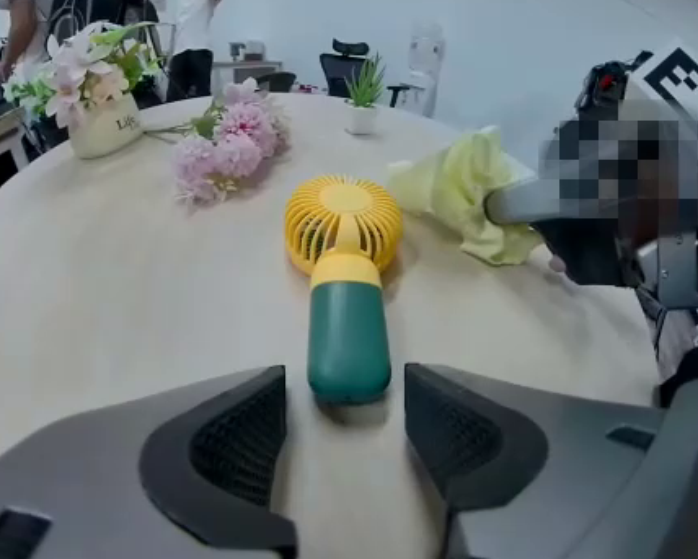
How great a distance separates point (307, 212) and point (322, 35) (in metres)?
3.380

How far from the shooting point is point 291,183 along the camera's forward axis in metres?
0.238

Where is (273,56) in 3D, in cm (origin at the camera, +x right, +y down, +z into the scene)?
(-101.6, -297.2, 243.9)

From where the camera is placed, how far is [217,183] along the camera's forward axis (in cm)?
19.7

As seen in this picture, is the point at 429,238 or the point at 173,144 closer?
the point at 429,238

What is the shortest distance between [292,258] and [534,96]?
273.5cm

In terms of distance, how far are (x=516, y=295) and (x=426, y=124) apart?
526mm

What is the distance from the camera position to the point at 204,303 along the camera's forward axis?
0.136m

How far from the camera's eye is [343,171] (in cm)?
27.0

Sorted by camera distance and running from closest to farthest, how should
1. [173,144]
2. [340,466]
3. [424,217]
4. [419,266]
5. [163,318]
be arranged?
1. [340,466]
2. [163,318]
3. [419,266]
4. [424,217]
5. [173,144]

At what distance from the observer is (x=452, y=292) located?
16.9cm

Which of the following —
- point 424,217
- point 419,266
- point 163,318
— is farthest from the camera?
point 424,217

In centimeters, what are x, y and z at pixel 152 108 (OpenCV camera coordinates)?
(-52.1, -43.7, 44.8)

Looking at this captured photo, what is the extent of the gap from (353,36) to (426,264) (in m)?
3.124

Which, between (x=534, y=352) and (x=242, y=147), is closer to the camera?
(x=534, y=352)

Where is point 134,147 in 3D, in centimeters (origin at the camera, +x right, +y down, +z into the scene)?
(-33.4, -19.6, 27.3)

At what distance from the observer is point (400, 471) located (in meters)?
0.096

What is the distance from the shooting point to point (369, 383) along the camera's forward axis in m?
0.107

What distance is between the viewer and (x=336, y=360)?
0.107 meters

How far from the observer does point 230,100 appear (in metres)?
0.207

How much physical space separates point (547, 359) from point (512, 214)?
0.334ft

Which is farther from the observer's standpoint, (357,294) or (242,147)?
(242,147)

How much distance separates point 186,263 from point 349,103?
36.7cm
